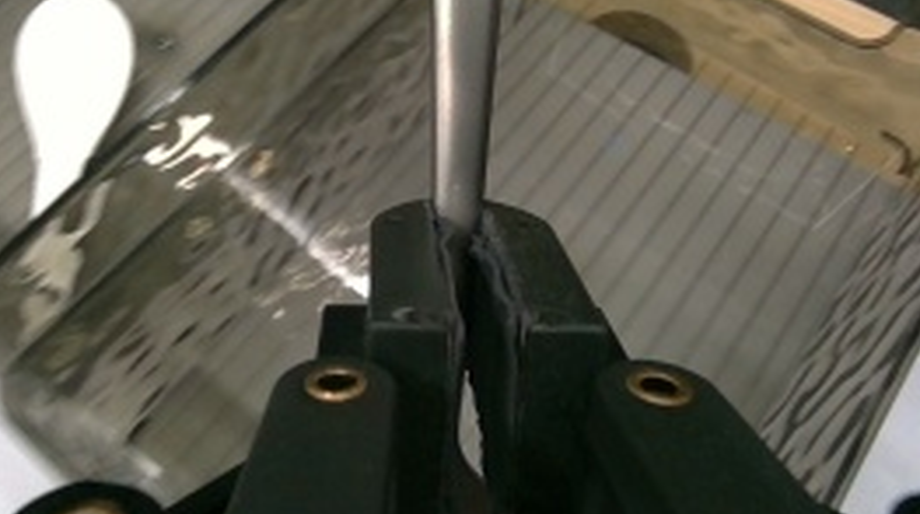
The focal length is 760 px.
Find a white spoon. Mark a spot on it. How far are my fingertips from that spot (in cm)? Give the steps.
Where the fingertips would meet: pixel (437, 250), depth: about 11.2 cm
White spoon: pixel (75, 40), depth: about 27.9 cm
Ahead = object depth - fingertip depth = 27.9 - 11.2 = 16.7 cm
Right of the fingertips: about -12.0 cm
Down from the fingertips: about -6.8 cm
Total distance = sqrt(ahead^2 + right^2 + down^2) = sqrt(16.7^2 + (-12.0)^2 + (-6.8)^2) = 21.7 cm
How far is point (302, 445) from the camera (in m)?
0.063
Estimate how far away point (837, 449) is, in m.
0.163
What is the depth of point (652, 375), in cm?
7.2
